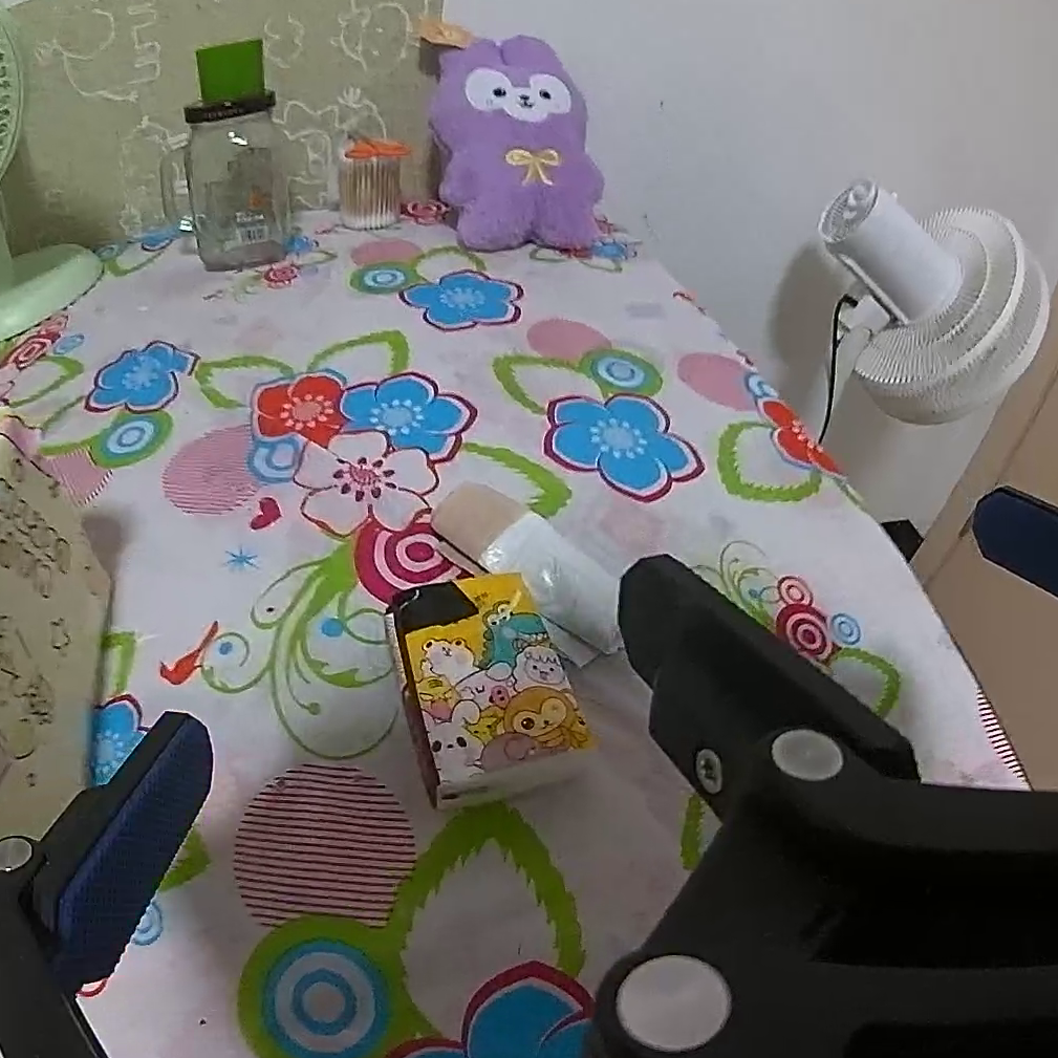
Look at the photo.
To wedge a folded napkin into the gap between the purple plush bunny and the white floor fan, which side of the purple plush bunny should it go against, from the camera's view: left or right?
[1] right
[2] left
1
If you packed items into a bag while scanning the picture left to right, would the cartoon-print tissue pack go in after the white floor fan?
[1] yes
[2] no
2
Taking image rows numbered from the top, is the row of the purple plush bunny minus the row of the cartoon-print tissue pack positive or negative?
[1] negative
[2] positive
1
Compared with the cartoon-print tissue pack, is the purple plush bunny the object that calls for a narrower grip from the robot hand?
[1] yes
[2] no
2
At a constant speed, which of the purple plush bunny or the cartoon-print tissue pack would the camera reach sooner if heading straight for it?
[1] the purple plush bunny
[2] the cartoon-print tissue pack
2
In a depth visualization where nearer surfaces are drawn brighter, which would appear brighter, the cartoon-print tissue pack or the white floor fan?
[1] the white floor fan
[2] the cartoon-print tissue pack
2
